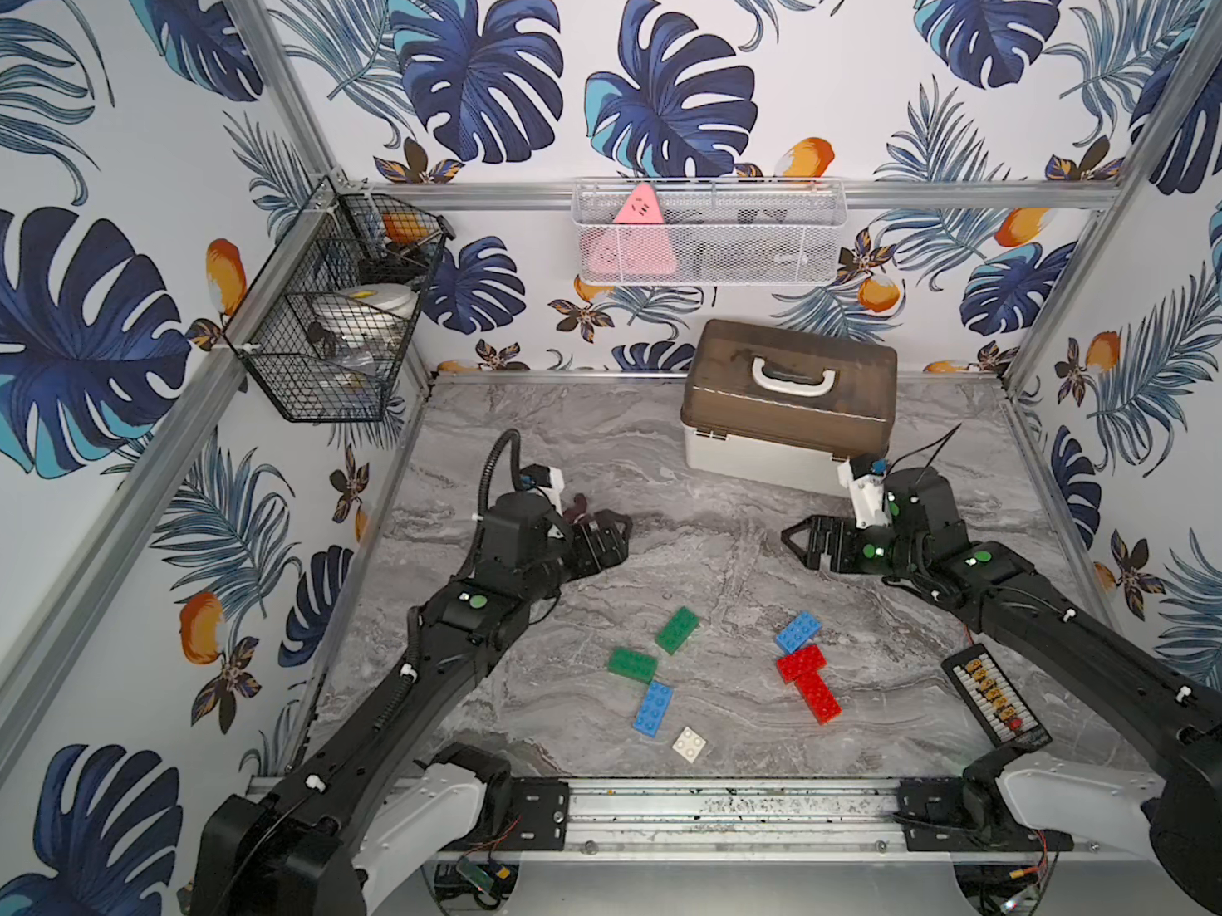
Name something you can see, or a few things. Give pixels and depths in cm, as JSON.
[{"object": "pink triangle card", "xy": [630, 246], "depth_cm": 89.0}, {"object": "white square lego brick", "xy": [689, 744], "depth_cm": 80.1}, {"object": "black wire basket", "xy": [326, 332], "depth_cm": 83.8}, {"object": "white bowl in basket", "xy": [399, 298], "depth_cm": 85.1}, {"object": "black abacus tray", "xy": [979, 678], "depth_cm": 85.0}]
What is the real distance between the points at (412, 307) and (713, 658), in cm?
64.4
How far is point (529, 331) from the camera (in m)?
1.20
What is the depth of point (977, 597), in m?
0.57
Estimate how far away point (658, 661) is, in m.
0.88
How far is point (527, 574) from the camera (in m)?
0.66
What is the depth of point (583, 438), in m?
1.14
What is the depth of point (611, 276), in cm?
92.5
